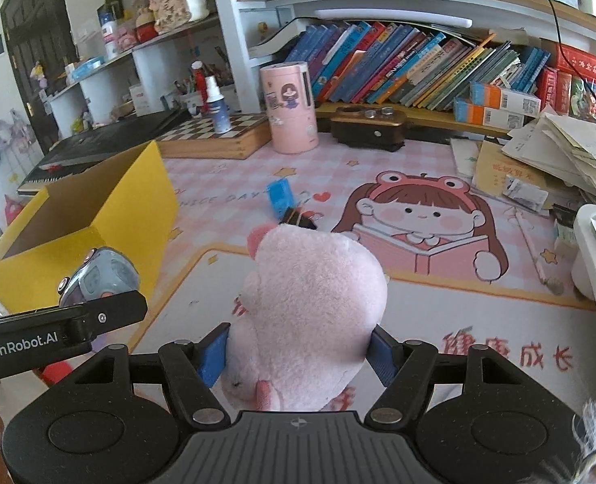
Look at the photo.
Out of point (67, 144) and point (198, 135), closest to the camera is point (198, 135).
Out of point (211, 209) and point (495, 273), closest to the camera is point (495, 273).
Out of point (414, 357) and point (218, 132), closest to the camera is point (414, 357).
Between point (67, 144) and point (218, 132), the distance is ninety-five centimetres.
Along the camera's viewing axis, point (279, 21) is seventy centimetres out.
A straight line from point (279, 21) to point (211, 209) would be sixty-five centimetres long.
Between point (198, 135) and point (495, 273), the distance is fifty-eight centimetres.
